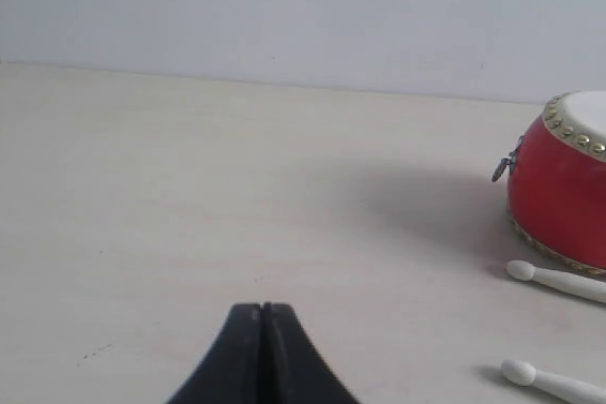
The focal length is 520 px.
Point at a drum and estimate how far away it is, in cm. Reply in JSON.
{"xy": [557, 161], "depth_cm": 38.7}
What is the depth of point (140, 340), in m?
0.34
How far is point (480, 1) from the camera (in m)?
0.61
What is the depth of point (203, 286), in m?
0.38
